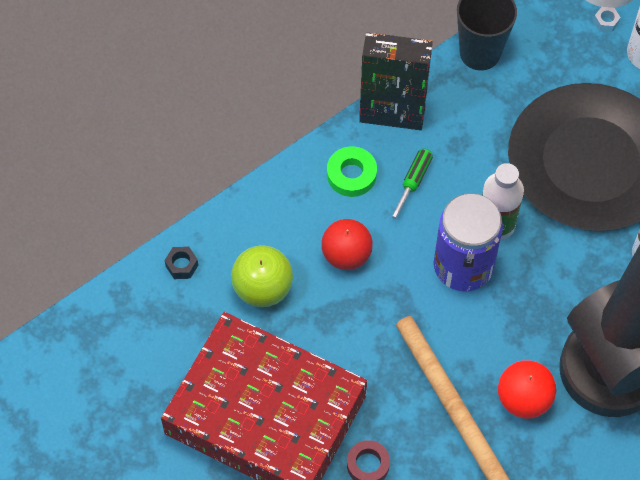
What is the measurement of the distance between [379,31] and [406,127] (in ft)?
3.839

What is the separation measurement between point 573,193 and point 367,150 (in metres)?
0.292

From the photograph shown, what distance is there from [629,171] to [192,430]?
0.715m

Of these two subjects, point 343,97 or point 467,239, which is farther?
point 343,97

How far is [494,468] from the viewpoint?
80.51 inches

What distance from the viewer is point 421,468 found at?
2071mm

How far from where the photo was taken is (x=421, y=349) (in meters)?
2.117

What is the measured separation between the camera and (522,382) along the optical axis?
2.051 m

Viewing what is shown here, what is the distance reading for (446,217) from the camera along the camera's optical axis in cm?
207.3

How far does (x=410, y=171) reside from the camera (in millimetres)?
2243

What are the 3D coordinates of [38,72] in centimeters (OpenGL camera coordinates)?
(-58.5, 34.8, -338.0)

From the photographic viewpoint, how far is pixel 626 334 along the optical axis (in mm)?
1948

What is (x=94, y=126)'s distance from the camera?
332.2 centimetres

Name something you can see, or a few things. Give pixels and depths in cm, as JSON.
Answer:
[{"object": "screwdriver", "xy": [414, 176], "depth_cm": 223.6}, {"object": "nut", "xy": [609, 14], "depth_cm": 237.0}]

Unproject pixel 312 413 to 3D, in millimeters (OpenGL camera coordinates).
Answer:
(-9, -218, -2038)

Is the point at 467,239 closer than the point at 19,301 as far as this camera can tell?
Yes

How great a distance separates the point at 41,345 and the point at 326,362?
38.4 cm

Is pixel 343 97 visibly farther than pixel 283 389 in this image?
Yes
